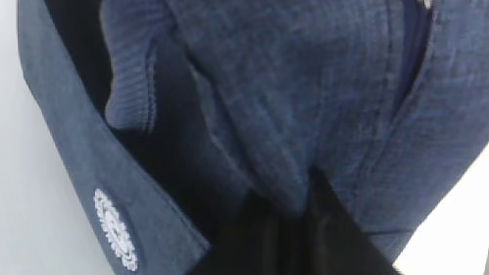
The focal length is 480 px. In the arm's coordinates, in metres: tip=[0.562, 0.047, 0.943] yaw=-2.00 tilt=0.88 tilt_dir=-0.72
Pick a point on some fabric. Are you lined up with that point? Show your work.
Fabric: at (213, 34)
Going straight down, the gripper lands at: (180, 268)
Offset right in the image: about -0.029 m, ignoring height (the point only appears right of the landing spot because of the viewpoint)
Offset up in the image: about 0.025 m
Image right, in the arm's axes = (cos(yaw), sin(yaw)) = (cos(-2.00), sin(-2.00)) = (-0.416, -0.909)
Image up, in the arm's axes = (-sin(yaw), cos(yaw)) = (0.909, -0.416)
Move = offset right * image right + offset up * image up = -0.029 * (-0.416, -0.909) + 0.025 * (0.909, -0.416) = (0.035, 0.016) m
Goal = tip + move = (0.562, 0.047) + (0.035, 0.016) = (0.597, 0.063) m
Distance to move = sqrt(0.035^2 + 0.016^2) = 0.038 m
Lined up (within 0.02 m)? 0.038 >= 0.02, so no
